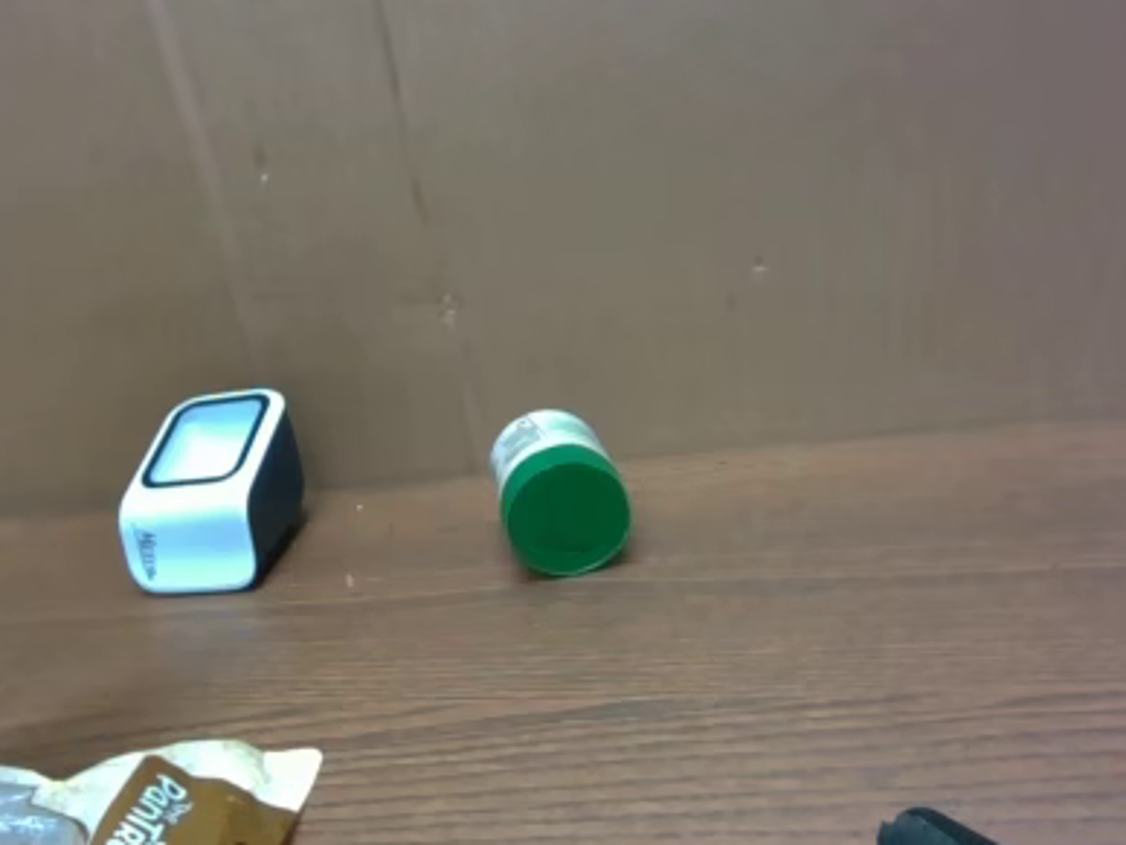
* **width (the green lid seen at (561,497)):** 65 mm.
